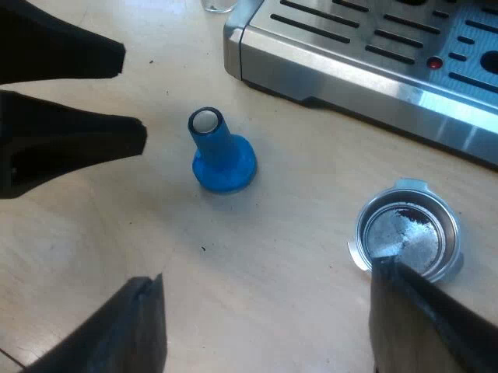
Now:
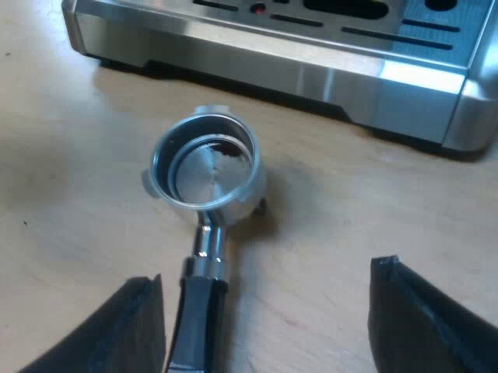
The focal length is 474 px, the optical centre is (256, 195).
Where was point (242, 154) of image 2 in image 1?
[430, 222]
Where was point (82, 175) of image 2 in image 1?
[248, 204]
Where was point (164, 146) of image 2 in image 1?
[365, 216]
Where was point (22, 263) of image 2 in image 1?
[207, 287]
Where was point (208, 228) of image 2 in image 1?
hidden
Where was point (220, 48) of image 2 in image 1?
[394, 101]
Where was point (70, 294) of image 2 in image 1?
[256, 322]
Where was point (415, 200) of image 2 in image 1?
out of view
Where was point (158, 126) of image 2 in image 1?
[314, 159]
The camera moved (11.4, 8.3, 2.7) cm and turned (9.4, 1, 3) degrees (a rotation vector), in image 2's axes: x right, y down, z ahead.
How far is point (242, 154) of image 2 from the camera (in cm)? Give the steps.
Same point in image 1: (430, 222)
Lens distortion: small
With the camera's turn undone = (430, 222) rotated by (-9.4, -1, -3) degrees = (428, 292)
Shift in x = 428 - 242 = 186 px
Pixels from centre = 428 - 256 = 172 px
Depth = (focal length * move right - pixels from centre * move ahead) / shift = (474 * 11.4 - 172 * 2.7) / 186 = (5403.6 - 464.4) / 186 = 4939.2 / 186 = 26.6 cm
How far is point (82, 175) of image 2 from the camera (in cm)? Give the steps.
Same point in image 1: (248, 204)
Lens distortion: small
With the camera's turn undone = (248, 204) rotated by (-9.4, -1, -3) degrees = (242, 283)
Shift in x = 242 - 82 = 160 px
Pixels from centre = 242 - 256 = -14 px
Depth = (focal length * move right - pixels from centre * move ahead) / shift = (474 * 11.4 - (-14) * 2.7) / 160 = (5403.6 - (-37.8)) / 160 = 5441.4 / 160 = 34.0 cm
